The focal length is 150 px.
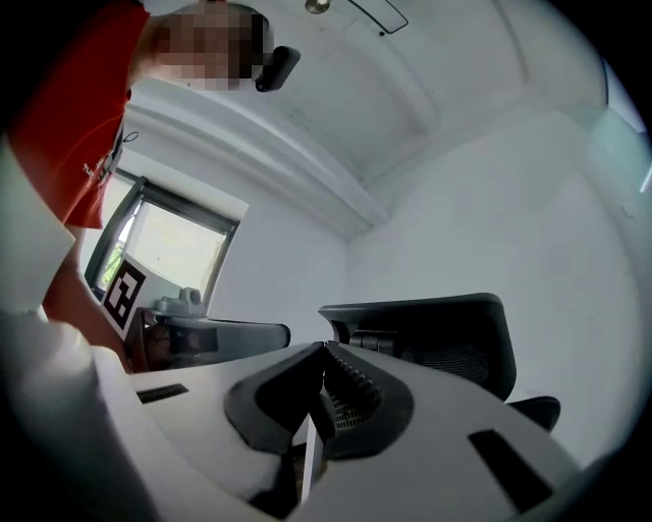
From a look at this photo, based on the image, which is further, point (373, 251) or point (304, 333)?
point (373, 251)

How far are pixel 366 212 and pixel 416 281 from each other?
794 mm

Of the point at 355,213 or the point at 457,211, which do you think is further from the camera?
the point at 355,213

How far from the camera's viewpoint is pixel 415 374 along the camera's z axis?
59 millimetres

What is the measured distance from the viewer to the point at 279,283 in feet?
3.454

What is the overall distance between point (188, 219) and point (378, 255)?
5.570ft

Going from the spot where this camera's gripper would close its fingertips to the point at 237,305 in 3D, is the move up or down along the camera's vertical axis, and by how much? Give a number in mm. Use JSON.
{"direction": "down", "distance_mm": 219}

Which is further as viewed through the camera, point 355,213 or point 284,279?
point 355,213

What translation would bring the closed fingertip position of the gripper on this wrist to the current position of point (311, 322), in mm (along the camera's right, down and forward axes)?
(-111, 436, 1054)

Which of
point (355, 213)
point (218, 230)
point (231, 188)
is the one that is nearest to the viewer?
point (231, 188)

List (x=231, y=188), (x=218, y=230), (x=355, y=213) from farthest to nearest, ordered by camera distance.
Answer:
1. (x=355, y=213)
2. (x=218, y=230)
3. (x=231, y=188)

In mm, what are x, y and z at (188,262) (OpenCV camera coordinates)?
(-1099, 15, 993)

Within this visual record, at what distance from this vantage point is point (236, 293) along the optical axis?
85.0cm

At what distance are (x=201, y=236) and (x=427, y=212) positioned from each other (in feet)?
6.466

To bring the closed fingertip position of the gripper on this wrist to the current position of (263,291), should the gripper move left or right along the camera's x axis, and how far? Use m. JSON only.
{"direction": "left", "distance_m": 0.406}

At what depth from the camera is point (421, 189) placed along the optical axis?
1.313m

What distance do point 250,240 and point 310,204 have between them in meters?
0.644

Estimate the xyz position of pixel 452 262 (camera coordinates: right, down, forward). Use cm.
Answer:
(92.7, 1.4, 94.2)

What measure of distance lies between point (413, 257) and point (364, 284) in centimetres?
50.2

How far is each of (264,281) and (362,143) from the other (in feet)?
6.631

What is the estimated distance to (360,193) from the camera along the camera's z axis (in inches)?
49.72

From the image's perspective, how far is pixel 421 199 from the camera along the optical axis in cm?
128.4

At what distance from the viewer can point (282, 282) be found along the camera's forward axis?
107.0 centimetres

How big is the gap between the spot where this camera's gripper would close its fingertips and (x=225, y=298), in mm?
929

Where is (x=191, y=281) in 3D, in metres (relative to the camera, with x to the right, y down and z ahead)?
(-1.072, 0.169, 0.985)

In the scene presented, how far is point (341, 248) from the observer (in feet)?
5.398

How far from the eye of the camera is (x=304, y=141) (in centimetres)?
90.9
